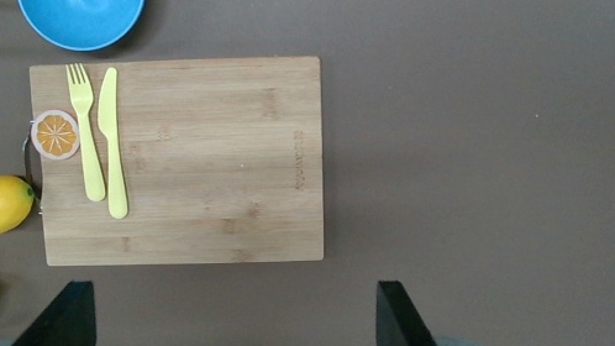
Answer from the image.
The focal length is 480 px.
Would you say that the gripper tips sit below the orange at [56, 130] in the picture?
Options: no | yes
yes
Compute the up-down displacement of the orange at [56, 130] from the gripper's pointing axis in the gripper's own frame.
Up by 6 millimetres
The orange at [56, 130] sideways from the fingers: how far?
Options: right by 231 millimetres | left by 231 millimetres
left by 231 millimetres
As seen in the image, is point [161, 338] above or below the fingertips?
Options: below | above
below
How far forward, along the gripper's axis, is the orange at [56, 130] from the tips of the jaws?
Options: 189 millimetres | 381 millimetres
381 millimetres
